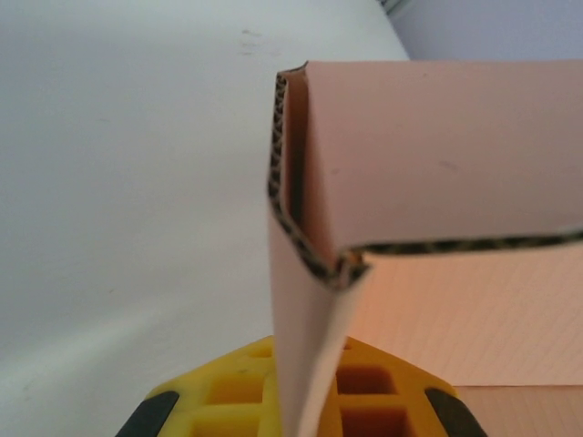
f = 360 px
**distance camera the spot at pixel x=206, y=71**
27.7 cm

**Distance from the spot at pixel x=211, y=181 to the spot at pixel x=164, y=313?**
9.2 cm

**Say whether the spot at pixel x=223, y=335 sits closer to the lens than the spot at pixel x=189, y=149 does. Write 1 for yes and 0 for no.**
1

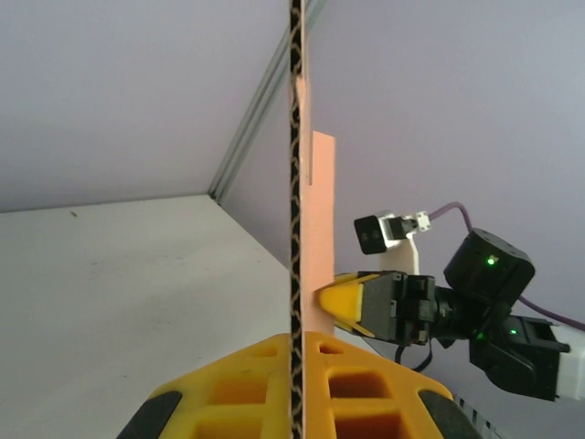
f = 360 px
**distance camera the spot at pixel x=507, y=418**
66.9 cm

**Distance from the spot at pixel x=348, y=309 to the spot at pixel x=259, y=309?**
39.6 cm

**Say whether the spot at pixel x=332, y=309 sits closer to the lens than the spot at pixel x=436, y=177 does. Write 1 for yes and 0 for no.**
1

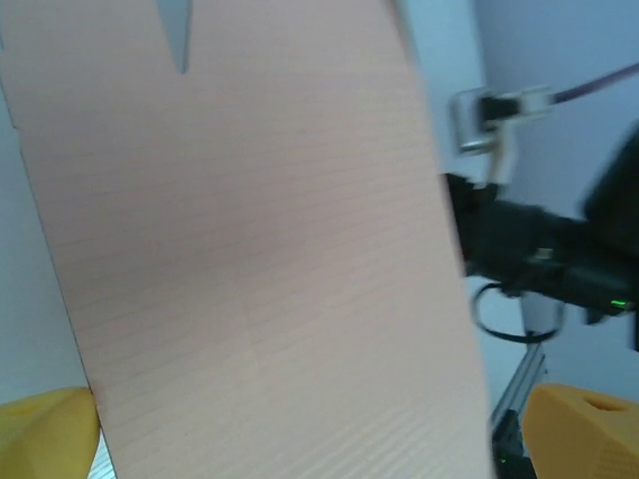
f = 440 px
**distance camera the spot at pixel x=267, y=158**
13.2 cm

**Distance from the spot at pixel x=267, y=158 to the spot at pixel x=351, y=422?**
8.5 cm

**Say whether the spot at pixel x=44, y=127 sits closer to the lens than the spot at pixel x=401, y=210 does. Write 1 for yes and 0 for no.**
1

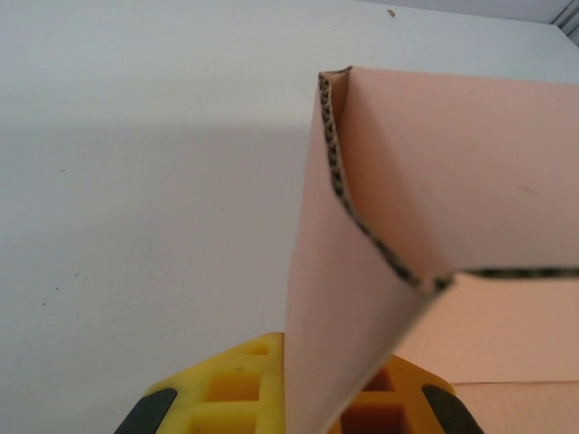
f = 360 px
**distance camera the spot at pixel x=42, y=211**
19.0 cm

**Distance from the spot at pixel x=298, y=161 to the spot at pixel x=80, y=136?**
14.5 cm

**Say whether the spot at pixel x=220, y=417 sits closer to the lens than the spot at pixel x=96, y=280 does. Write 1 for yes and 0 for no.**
1

